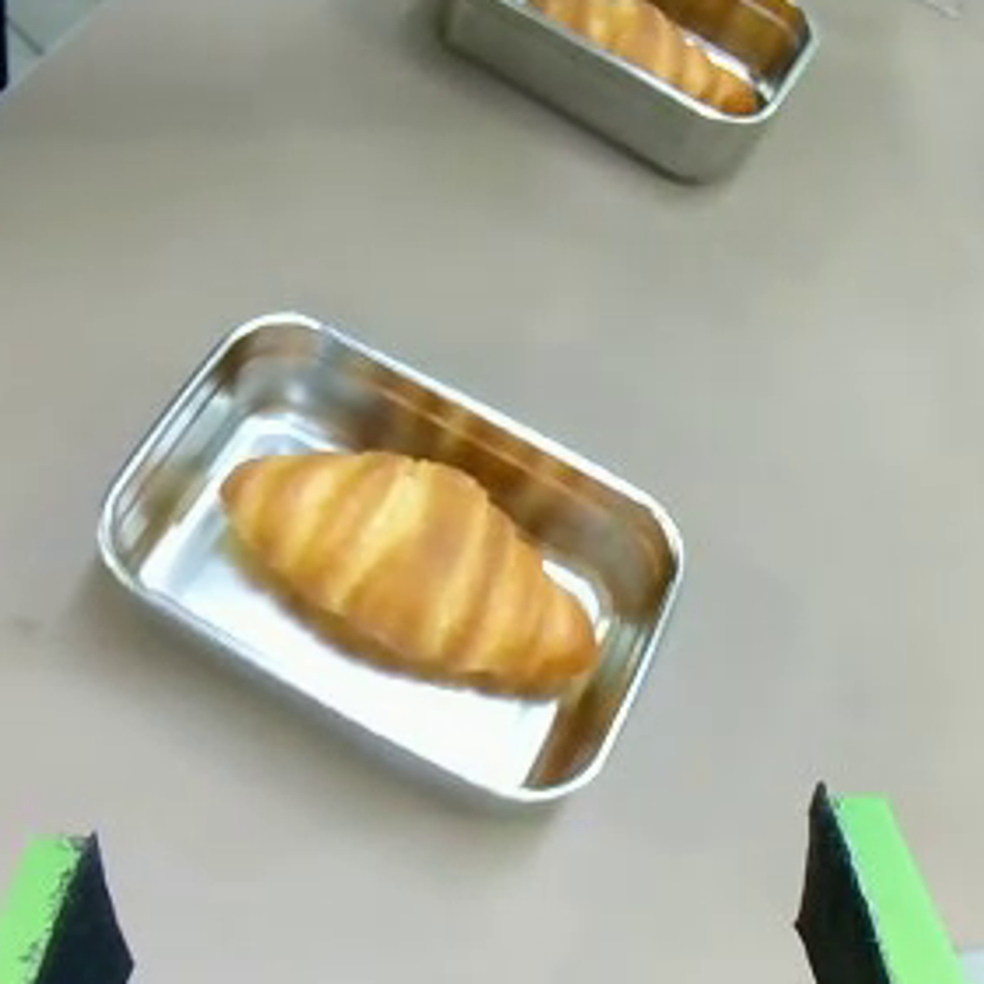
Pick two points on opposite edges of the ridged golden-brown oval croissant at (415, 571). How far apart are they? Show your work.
True span ≈ 12.6 cm
Edges: (291, 456), (545, 692)
Span in pixels = √((545 − 291)² + (692 − 456)²) = 347 px
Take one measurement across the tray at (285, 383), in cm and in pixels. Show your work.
True span ≈ 19.3 cm
Edges: (156, 427), (636, 689)
Span in pixels = √((636 − 156)² + (689 − 427)²) = 547 px
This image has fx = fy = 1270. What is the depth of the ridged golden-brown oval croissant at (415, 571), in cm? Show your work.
Distance from the camera = focal length × true span / span in pixels = 1270 × 12.6 / 347 = 46.1 cm
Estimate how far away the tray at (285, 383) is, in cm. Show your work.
Distance from the camera = focal length × true span / span in pixels = 1270 × 19.3 / 547 = 44.8 cm
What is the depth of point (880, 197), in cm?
65.1
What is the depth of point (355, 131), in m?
0.592
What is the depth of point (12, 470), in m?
0.468
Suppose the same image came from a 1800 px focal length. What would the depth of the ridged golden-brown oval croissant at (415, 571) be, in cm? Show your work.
Distance from the camera = focal length × true span / span in pixels = 1800 × 12.6 / 347 = 65.4 cm
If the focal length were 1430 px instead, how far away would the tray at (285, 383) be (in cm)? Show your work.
Distance from the camera = focal length × true span / span in pixels = 1430 × 19.3 / 547 = 50.5 cm
